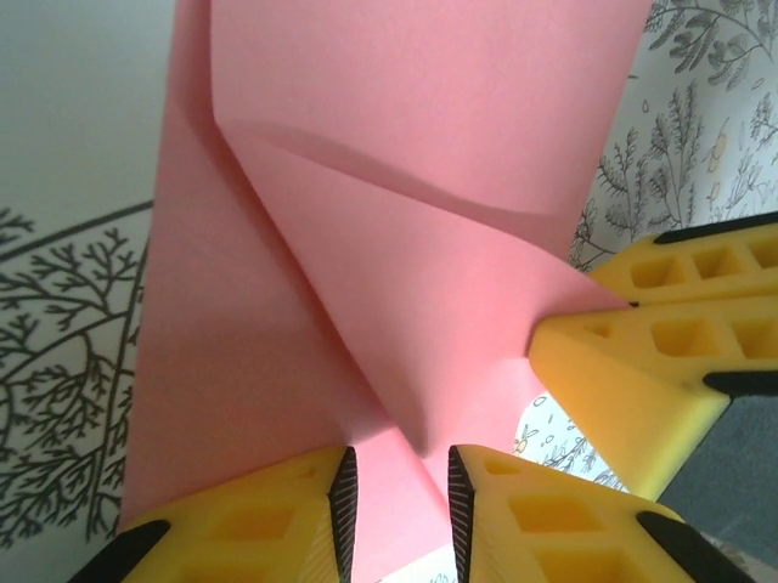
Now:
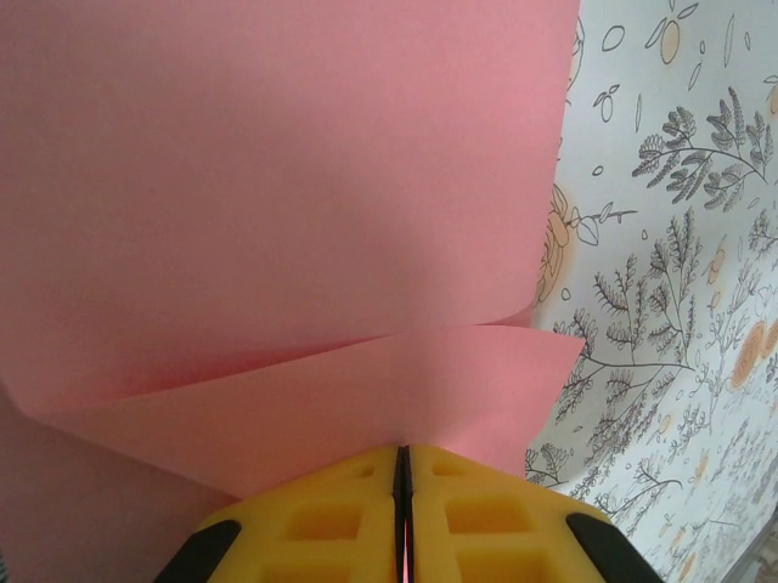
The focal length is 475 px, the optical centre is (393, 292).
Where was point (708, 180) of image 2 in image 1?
[712, 49]
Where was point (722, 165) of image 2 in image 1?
[728, 34]
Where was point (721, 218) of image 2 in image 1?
[724, 97]
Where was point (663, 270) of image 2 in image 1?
[663, 150]
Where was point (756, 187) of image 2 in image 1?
[762, 65]
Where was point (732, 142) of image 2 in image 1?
[739, 7]
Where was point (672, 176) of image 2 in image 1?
[676, 40]
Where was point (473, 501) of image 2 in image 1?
moved
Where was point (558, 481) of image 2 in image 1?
hidden
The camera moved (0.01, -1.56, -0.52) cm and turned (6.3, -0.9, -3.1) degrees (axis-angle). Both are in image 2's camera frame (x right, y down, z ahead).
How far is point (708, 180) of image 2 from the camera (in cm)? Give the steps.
Same point in image 1: (712, 49)
Lens distortion: small
Without the rotation = (712, 49) rotated by (-6.3, 0.9, 3.1) degrees = (719, 126)
Disparity in y = 126 - 180 = -54 px
Pixels from centre = 126 - 292 = -166 px
Depth = (focal length × move down - pixels from centre × move ahead) / disparity = (475 × (-1.56) - (-166) × (-0.52)) / (-54) = (-741 - 86.32) / (-54) = -827.32 / (-54) = 15.3 cm
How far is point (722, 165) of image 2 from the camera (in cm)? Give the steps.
Same point in image 1: (728, 34)
Lens distortion: small
Without the rotation = (728, 34) rotated by (-6.3, 0.9, 3.1) degrees = (734, 113)
Disparity in y = 113 - 165 = -52 px
Pixels from centre = 113 - 292 = -179 px
Depth = (focal length × move down - pixels from centre × move ahead) / disparity = (475 × (-1.56) - (-179) × (-0.52)) / (-52) = (-741 - 93.08) / (-52) = -834.08 / (-52) = 16.0 cm
